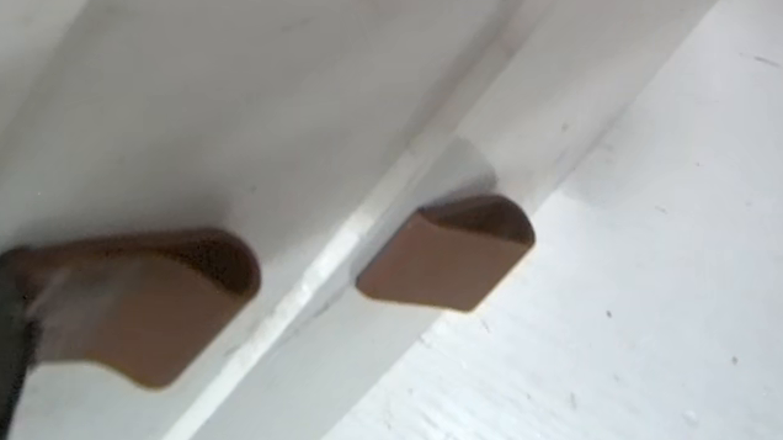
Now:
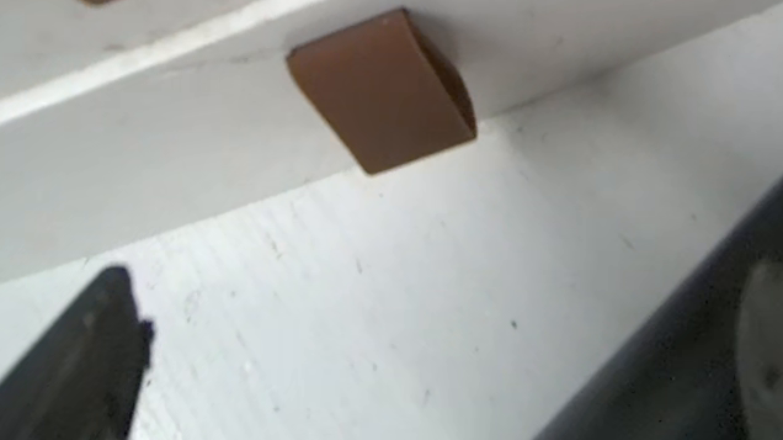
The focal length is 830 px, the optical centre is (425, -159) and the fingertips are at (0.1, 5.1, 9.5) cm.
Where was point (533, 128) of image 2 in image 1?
[594, 178]
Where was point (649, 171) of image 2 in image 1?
[697, 168]
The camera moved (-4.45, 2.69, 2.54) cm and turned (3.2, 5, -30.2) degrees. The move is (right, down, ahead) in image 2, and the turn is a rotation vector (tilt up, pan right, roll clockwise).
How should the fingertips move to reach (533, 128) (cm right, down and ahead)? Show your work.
In image 1: (594, 178)
Lens distortion: small
Without the rotation = (594, 178) rotated by (-3.2, -5, 30.2) degrees = (319, 252)
Disparity in x = 319 - 533 = -214 px
Pixels from centre = 319 - 425 = -106 px
Depth = (focal length * move right - pixels from centre * move ahead) / disparity = (830 * (-4.45) - (-106) * 2.54) / (-214) = (-3693.5 - (-269.24)) / (-214) = -3424.26 / (-214) = 16.0 cm
Right of the camera ~ 2.1 cm
Down from the camera ~ 5.2 cm
Offset = (right, down, depth) - fingertips = (2.1, 5.2, 16.0) - (0.1, 5.1, 9.5) = (2.0, 0.1, 6.5) cm
Would closing now pinch that exact spot? no
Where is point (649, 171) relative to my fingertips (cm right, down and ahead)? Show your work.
In image 1: (697, 168)
Lens distortion: small
Without the rotation = (697, 168) rotated by (-3.2, -5, 30.2) degrees = (415, 292)
Disparity in x = 415 - 649 = -234 px
Pixels from centre = 415 - 425 = -10 px
Depth = (focal length * move right - pixels from centre * move ahead) / disparity = (830 * (-4.45) - (-10) * 2.54) / (-234) = (-3693.5 - (-25.4)) / (-234) = -3668.1 / (-234) = 15.7 cm
Right of the camera ~ 4.2 cm
Down from the camera ~ 5.8 cm
Offset = (right, down, depth) - fingertips = (4.2, 5.8, 15.7) - (0.1, 5.1, 9.5) = (4.1, 0.7, 6.2) cm
Would closing now pinch that exact spot? no
